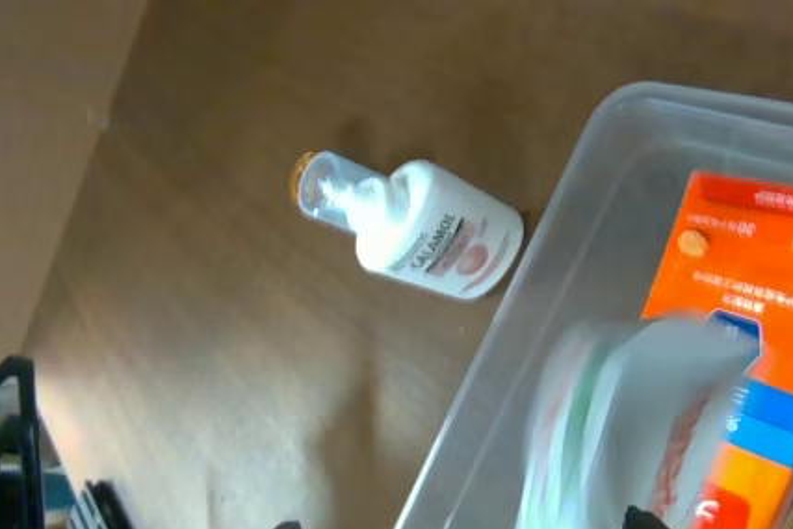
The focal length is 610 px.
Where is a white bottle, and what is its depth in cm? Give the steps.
Position in the image: (437, 232)
Edge pixels: (386, 275), (422, 161)
Apparent size = sqrt((422 - 386)^2 + (275 - 161)^2) = 120 px
Real size: about 5.9 cm
Depth = focal length * real size / apparent size = 610 * 5.9 / 120 = 30.0 cm
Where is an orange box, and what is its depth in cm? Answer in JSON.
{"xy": [780, 249], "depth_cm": 20.2}
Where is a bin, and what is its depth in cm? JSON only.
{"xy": [663, 130], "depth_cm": 23.6}
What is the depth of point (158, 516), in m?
0.58
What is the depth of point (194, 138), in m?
0.66
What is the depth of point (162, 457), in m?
0.59
